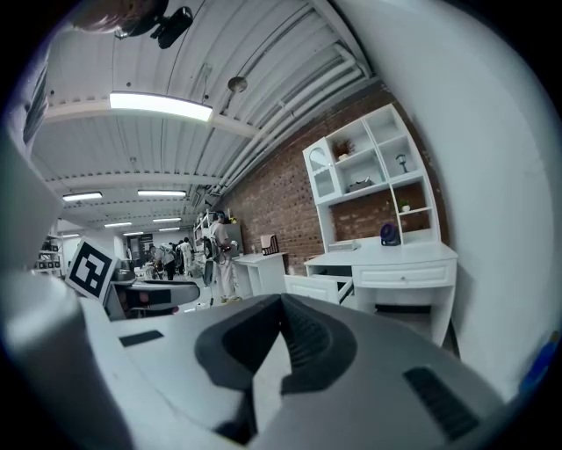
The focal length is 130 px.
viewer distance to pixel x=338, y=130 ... 107.3 centimetres
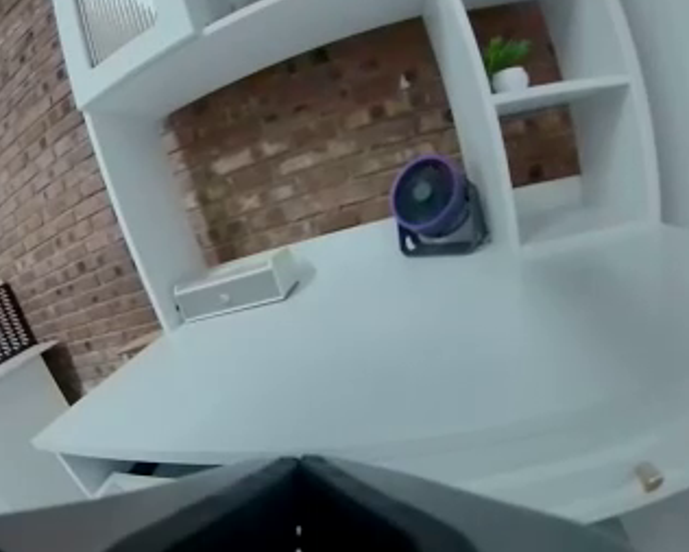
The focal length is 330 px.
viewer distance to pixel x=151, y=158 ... 69.7 centimetres
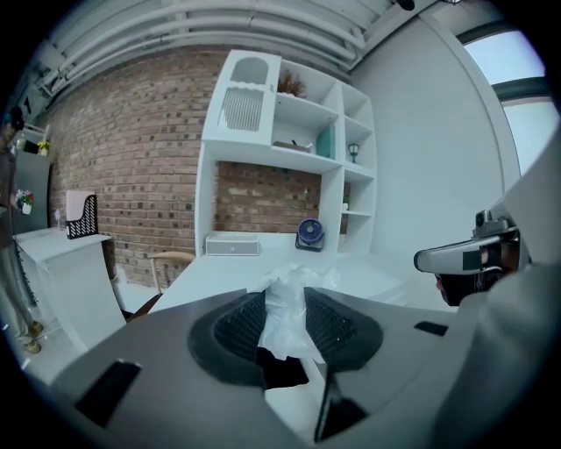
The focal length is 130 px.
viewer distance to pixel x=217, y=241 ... 56.6 centimetres
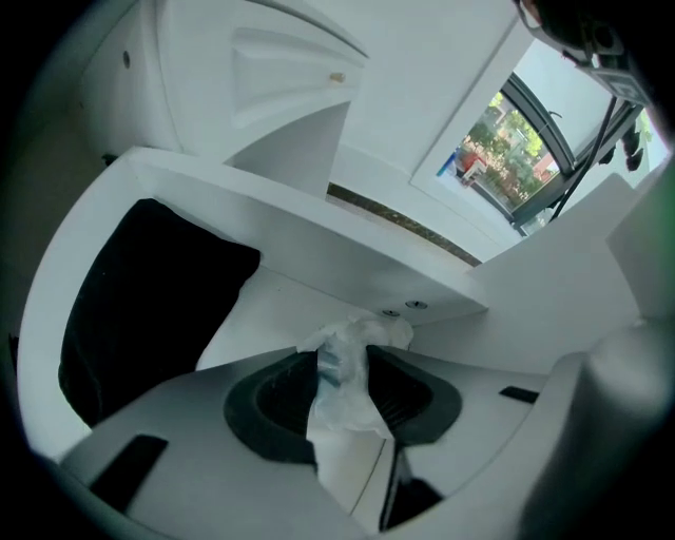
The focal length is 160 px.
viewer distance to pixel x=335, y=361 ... 9.4 centimetres
